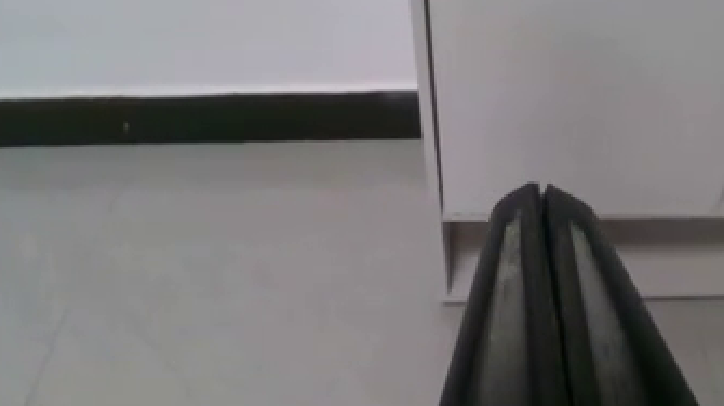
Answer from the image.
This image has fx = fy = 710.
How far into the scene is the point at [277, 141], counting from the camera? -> 86cm.
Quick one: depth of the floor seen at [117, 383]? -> 69cm.
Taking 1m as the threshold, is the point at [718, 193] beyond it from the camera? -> No.
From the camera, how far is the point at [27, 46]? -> 82cm.
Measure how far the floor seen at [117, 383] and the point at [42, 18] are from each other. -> 38cm.
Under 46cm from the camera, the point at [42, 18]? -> No.
